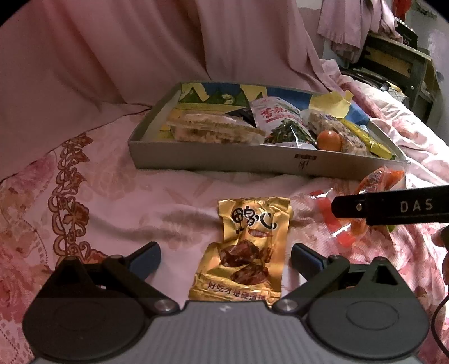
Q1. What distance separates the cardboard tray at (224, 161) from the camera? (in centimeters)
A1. About 20.8 centimeters from the camera.

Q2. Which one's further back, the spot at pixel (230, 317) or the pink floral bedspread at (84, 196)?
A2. The pink floral bedspread at (84, 196), it's more distant.

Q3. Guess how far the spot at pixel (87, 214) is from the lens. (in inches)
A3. It's roughly 6.2 inches from the lens.

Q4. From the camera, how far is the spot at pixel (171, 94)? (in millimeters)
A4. I'd estimate 332 millimeters.

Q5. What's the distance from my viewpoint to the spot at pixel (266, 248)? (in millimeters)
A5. Roughly 151 millimeters from the viewpoint.

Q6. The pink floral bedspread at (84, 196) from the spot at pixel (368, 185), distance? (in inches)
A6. Approximately 11.0 inches.

